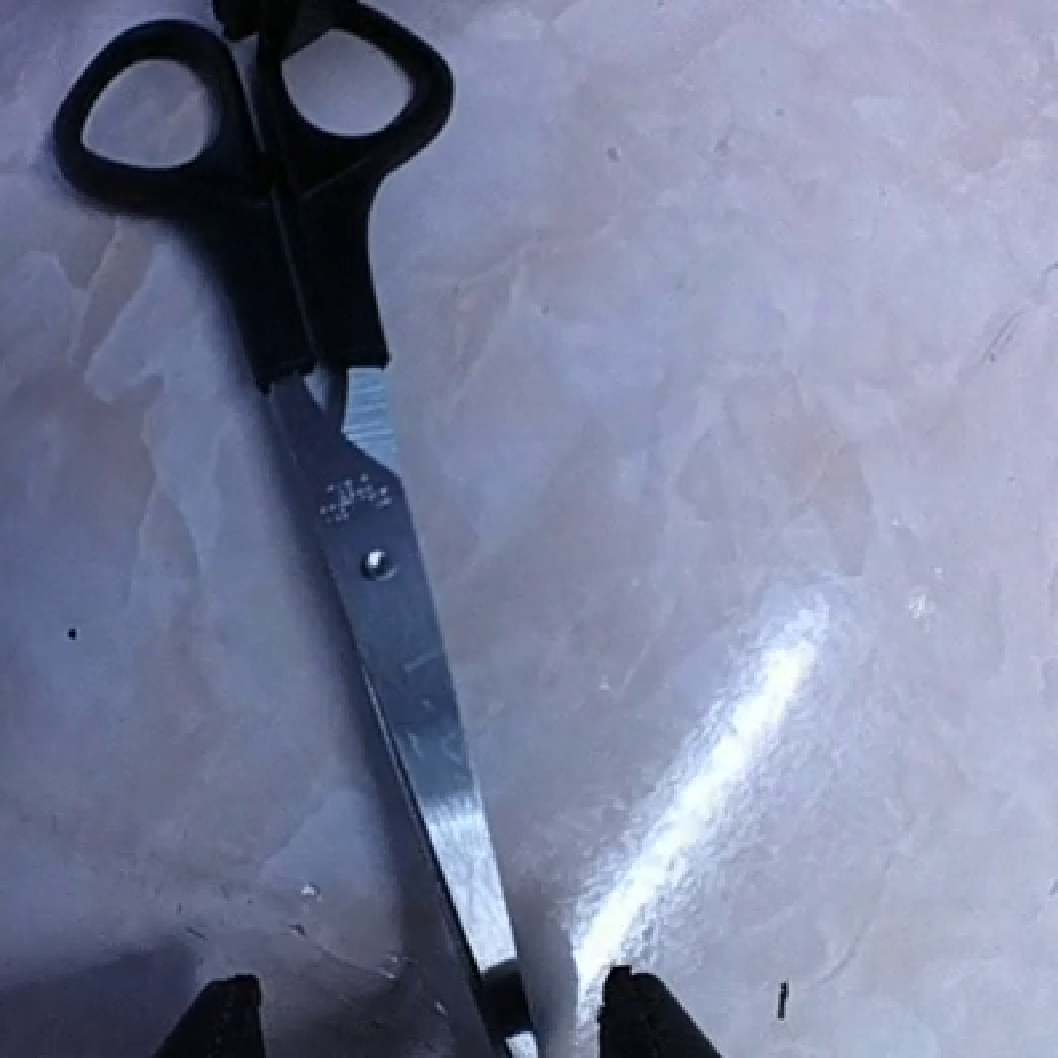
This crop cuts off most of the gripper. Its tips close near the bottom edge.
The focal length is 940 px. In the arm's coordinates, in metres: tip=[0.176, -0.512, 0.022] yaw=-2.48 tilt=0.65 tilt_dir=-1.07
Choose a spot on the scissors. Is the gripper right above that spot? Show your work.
Scissors: pixel (273, 198)
Where the gripper would land: (420, 989)
Error right in the picture ≈ -0.018 m
Error up in the picture ≈ 0.102 m
Picture right, in the arm's axes = (cos(yaw), sin(yaw)) = (cos(-2.48), sin(-2.48)) = (-0.789, -0.614)
Picture up, in the arm's axes = (-sin(yaw), cos(yaw)) = (0.614, -0.789)
Move = error right · picture right + error up · picture up = -0.018 · (-0.789, -0.614) + 0.102 · (0.614, -0.789) = (0.077, -0.069) m
Goal = tip + move = (0.176, -0.512) + (0.077, -0.069) = (0.253, -0.581) m
Length of the move = √(0.077² + (-0.069)²) = 0.103 m
Lined up (within 0.02 m)? 0.103 ≥ 0.02, so no
